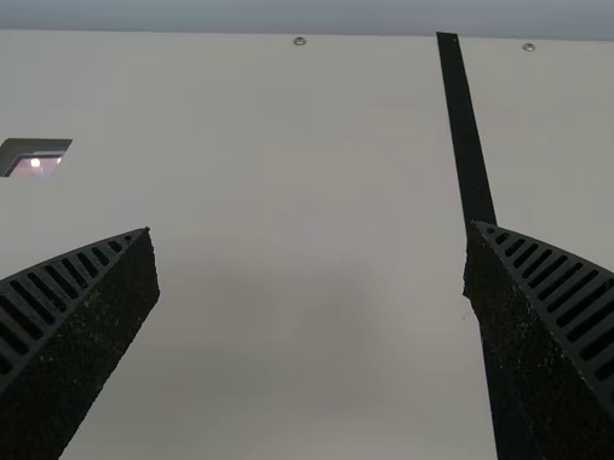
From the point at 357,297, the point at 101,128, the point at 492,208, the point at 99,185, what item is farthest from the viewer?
the point at 101,128

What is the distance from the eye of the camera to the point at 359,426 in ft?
0.87

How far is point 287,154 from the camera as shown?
421 millimetres

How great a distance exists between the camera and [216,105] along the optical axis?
1.544 feet

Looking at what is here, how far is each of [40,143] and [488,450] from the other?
44.1 cm

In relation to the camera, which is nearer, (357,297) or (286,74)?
(357,297)

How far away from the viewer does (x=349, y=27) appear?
59.9 centimetres

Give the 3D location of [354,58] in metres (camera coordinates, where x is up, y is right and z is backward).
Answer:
(0.184, 0.051, -0.514)

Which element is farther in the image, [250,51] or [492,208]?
[250,51]

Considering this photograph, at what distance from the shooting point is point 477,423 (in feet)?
0.86

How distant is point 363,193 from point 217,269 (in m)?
0.13

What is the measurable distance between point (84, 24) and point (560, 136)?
0.58 m

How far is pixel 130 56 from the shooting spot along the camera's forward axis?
1.762ft

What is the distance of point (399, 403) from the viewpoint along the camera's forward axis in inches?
10.74

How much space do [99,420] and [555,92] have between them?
1.580ft

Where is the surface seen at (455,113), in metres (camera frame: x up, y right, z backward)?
(0.111, 0.142, -0.448)

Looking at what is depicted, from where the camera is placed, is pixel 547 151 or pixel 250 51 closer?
pixel 547 151

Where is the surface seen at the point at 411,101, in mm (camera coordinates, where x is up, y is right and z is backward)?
(126, 102, -462)

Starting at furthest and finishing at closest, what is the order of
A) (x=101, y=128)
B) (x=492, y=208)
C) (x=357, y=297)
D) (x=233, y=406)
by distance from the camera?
(x=101, y=128) → (x=492, y=208) → (x=357, y=297) → (x=233, y=406)

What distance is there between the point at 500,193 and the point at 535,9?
318 millimetres

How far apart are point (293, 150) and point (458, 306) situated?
0.655 ft

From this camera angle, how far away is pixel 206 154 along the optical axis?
0.43 meters

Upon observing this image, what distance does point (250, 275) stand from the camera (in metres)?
0.34
